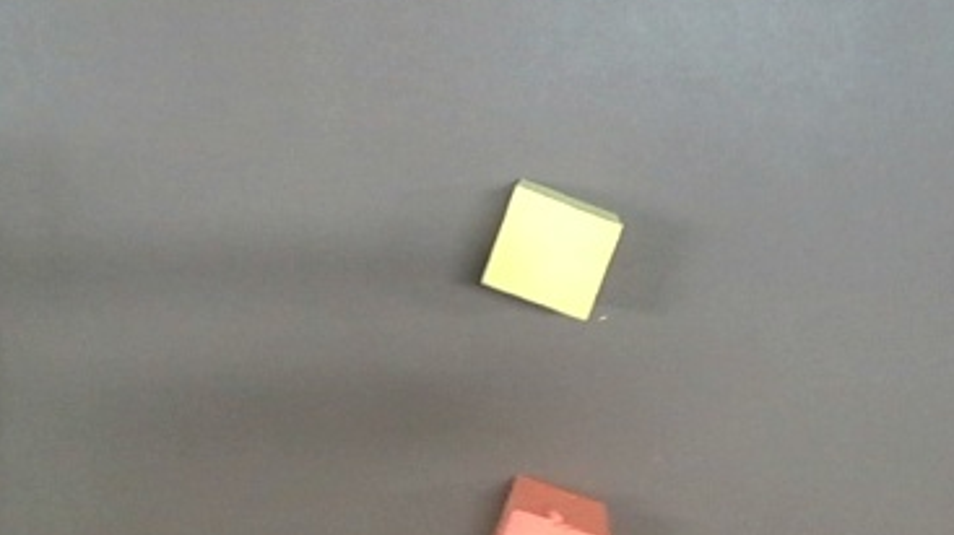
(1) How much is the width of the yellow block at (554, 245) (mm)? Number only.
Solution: 61
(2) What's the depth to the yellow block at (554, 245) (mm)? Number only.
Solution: 560
